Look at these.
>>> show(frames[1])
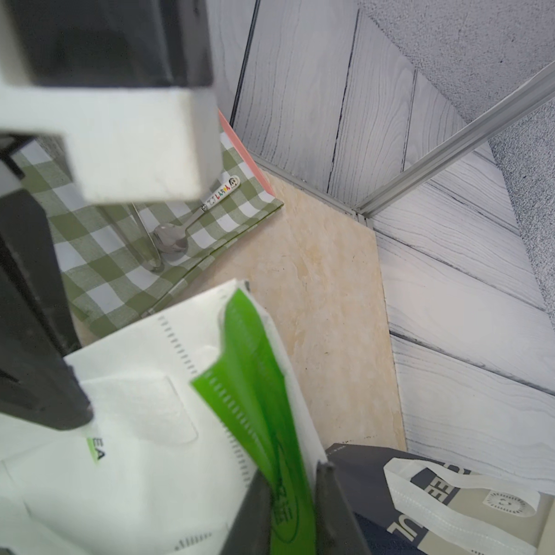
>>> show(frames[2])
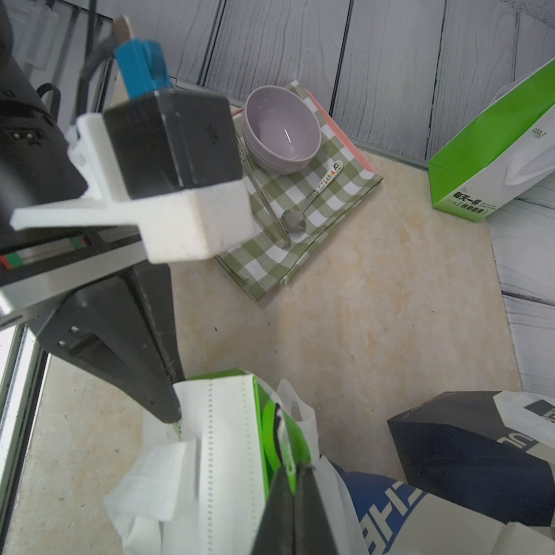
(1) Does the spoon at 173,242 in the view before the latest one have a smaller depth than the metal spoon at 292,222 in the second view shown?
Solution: Yes
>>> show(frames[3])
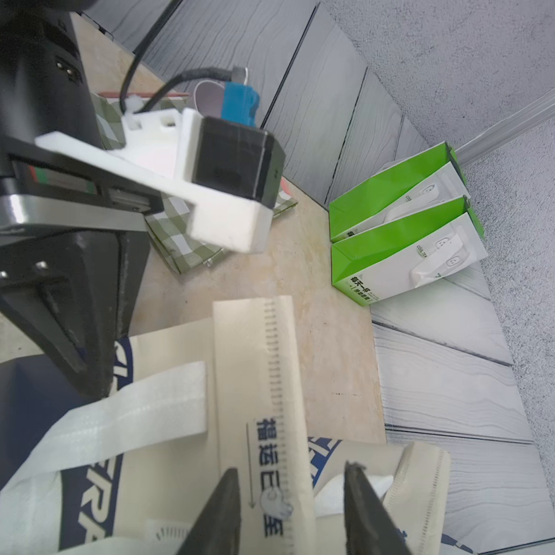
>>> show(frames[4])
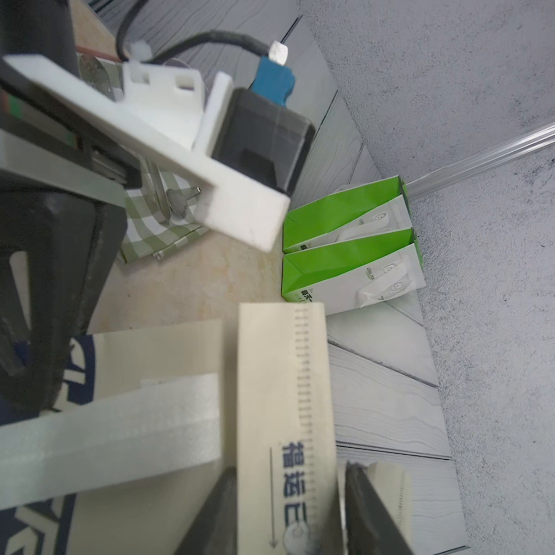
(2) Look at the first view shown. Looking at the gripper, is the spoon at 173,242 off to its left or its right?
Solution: Left
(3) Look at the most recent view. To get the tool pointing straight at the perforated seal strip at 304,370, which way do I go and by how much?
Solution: Right by 0.2 cm / up by 2.8 cm
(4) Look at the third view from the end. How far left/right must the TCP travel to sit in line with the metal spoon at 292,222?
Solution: Left by 0.8 cm
